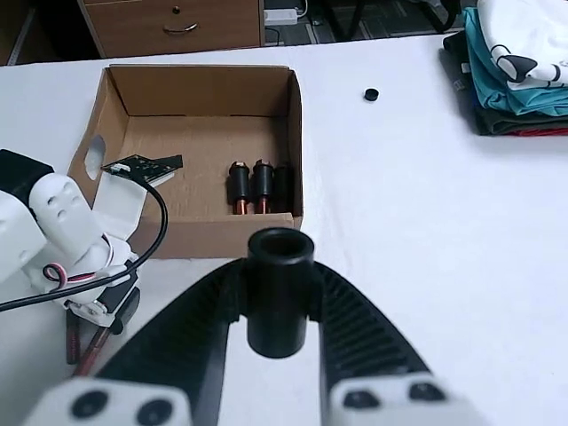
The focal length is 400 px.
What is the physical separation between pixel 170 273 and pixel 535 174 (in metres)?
0.399

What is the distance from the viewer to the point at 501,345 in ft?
1.089

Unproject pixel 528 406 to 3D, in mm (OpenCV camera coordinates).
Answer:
(181, 148, 306)

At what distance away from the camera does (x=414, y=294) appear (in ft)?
1.165

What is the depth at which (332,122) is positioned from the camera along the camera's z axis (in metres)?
0.479

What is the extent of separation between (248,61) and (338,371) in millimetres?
514

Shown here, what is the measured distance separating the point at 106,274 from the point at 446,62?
0.512 m

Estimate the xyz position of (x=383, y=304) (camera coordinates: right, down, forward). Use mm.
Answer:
(80, 80, 348)

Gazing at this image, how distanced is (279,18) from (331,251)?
7.469 ft

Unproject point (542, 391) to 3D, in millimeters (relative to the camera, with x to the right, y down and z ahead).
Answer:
(196, 140, 312)

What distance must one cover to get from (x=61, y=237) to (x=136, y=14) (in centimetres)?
141.4

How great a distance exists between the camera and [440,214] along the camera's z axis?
16.03 inches

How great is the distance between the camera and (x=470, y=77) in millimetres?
510

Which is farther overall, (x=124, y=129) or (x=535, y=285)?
(x=124, y=129)

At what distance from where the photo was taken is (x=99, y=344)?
313 mm

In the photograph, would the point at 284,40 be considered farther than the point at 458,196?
Yes

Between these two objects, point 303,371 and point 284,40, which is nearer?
point 303,371

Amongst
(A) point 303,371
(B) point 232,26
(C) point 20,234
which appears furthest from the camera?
(B) point 232,26

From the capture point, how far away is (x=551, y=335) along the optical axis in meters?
0.338

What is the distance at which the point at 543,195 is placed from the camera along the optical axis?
427 millimetres

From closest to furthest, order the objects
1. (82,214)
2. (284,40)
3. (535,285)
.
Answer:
(82,214) → (535,285) → (284,40)

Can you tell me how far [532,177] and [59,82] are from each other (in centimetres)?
57.4

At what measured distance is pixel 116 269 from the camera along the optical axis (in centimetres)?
25.5
